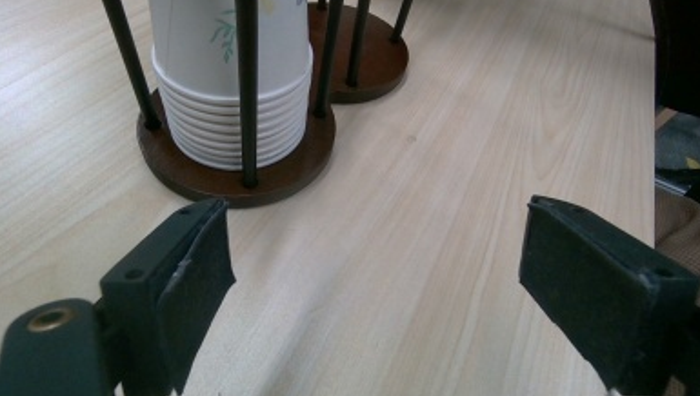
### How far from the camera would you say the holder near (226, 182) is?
0.192 metres.

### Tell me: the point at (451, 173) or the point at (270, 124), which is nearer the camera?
The point at (270, 124).

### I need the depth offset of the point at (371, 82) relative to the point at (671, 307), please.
0.193 metres.

